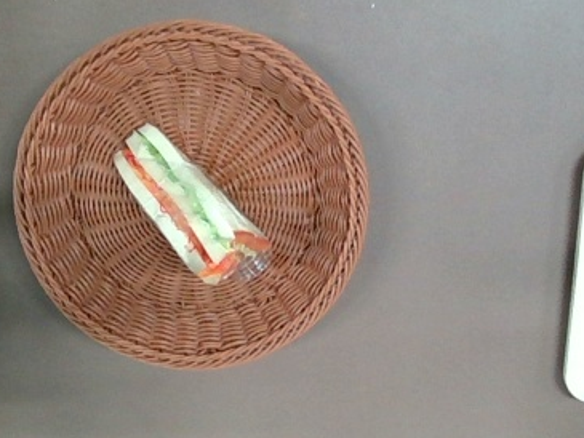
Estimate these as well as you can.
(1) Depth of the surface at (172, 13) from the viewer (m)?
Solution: Looks like 0.530 m.
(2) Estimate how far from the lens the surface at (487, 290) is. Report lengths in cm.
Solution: 60.8 cm or so.
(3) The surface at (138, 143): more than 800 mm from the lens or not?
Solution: No.
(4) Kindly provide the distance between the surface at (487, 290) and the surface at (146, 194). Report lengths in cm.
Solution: Around 33.8 cm, point to point.
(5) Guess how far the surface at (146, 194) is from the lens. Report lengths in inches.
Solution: The surface at (146, 194) sits about 19.2 in away.
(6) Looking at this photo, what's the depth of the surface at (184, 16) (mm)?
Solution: Close to 531 mm.
